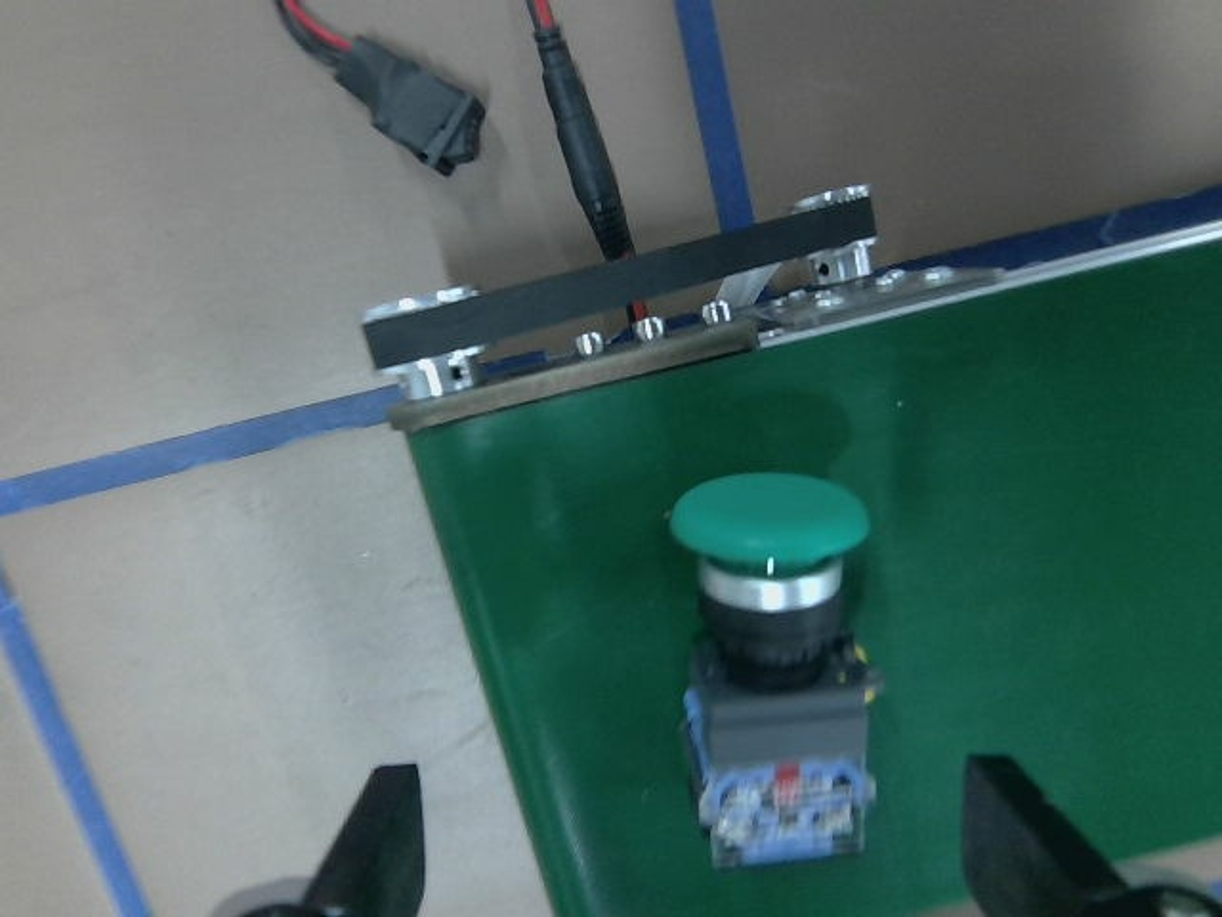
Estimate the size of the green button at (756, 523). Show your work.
Real size ≈ 4.2 cm
Edge pixels: (671, 523), (867, 523)
Size in pixels = 867 - 671 = 196 px
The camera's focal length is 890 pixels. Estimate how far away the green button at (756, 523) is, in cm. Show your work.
Distance = focal length · real size / size in pixels = 890 · 4.2 / 196 = 19.1 cm
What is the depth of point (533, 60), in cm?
23.8
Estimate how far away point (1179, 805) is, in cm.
21.9
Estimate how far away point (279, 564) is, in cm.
26.5
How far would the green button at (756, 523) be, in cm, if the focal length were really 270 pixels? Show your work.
Distance = focal length · real size / size in pixels = 270 · 4.2 / 196 = 5.8 cm
